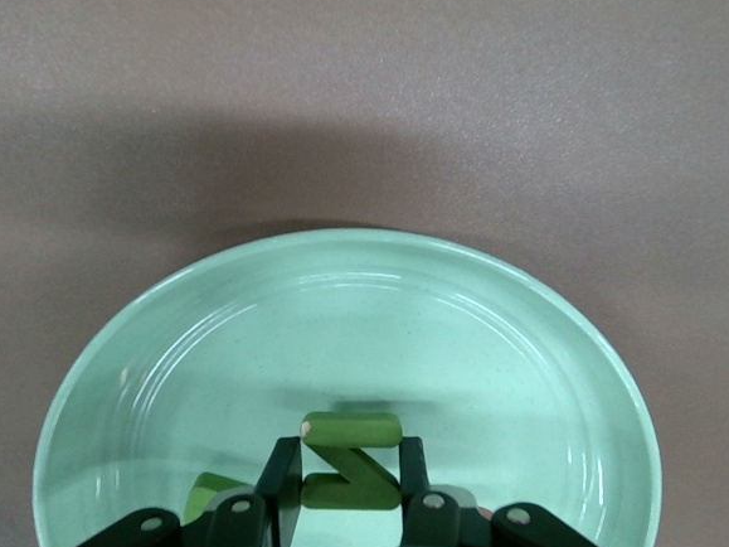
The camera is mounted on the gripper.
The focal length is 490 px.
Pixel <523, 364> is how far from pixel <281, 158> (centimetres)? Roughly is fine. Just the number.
10

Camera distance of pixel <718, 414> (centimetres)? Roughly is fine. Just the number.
17

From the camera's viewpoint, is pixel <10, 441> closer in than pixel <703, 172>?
no

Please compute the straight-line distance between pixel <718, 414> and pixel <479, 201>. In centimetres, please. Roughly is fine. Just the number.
12

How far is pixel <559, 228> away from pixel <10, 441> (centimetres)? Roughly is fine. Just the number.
20

